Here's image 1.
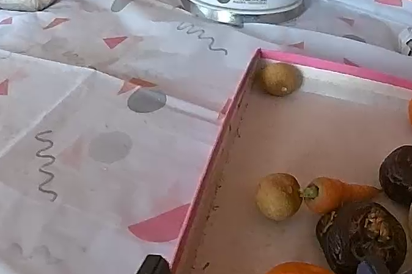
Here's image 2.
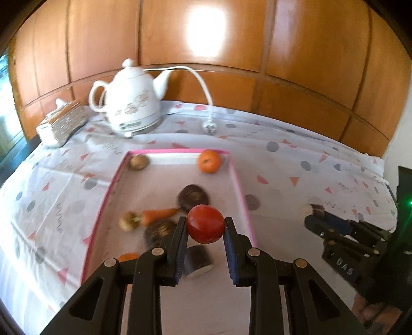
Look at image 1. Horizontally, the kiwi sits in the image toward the right.
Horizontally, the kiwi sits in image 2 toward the left.
